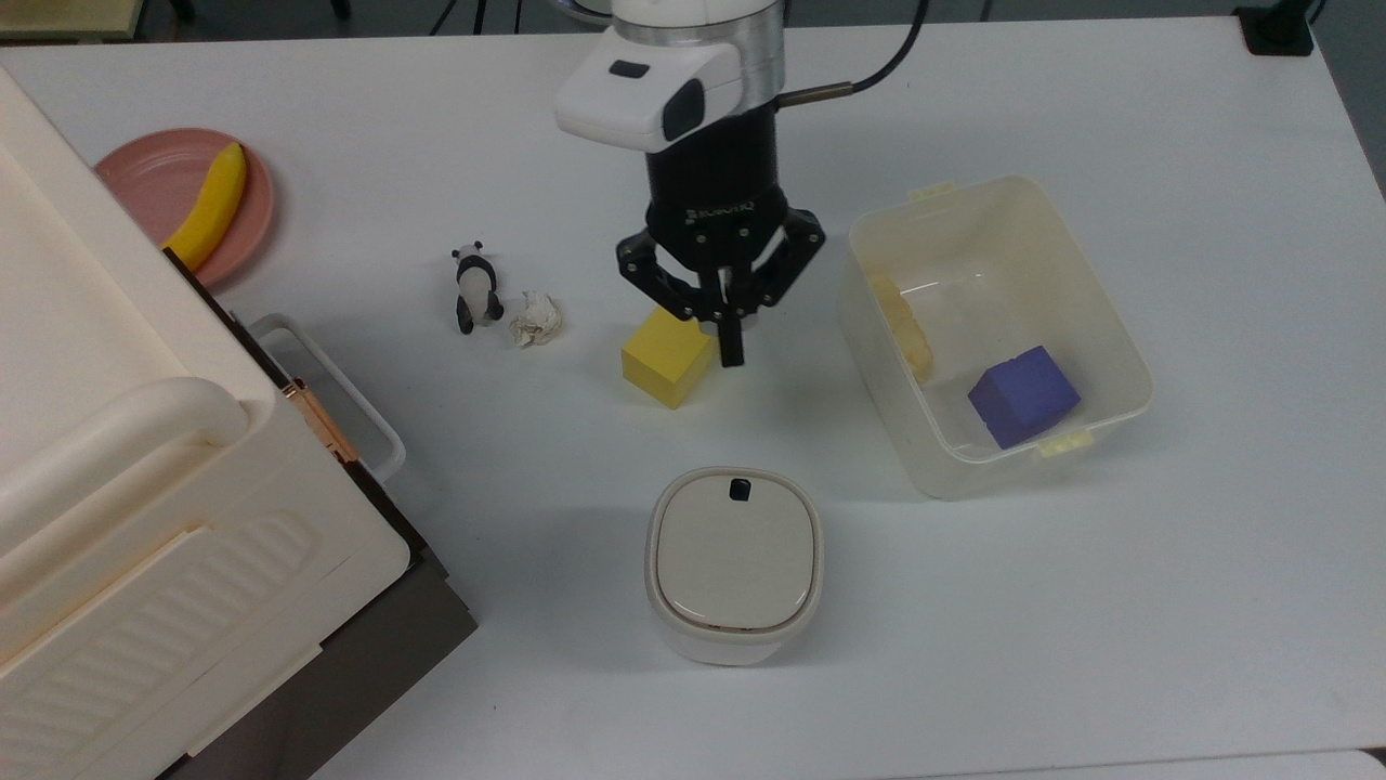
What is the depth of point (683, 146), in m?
0.505
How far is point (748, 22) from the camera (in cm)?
46.4
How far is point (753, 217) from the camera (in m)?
0.560
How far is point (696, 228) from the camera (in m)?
0.558
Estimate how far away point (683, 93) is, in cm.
45.7
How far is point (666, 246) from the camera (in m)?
0.565
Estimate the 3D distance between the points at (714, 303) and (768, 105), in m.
0.127
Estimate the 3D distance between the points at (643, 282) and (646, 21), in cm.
15.8
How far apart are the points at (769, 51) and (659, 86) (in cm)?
6.8
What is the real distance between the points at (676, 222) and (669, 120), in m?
0.105
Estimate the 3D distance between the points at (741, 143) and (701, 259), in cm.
8.2
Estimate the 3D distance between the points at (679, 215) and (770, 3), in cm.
12.9
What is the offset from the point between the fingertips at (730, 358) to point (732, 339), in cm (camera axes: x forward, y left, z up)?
-2.2, -0.1, 1.1
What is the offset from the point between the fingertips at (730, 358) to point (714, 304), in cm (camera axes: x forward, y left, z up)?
-4.2, 1.2, 3.1
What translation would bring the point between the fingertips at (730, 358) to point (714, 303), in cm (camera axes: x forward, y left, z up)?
-4.2, 1.2, 3.2
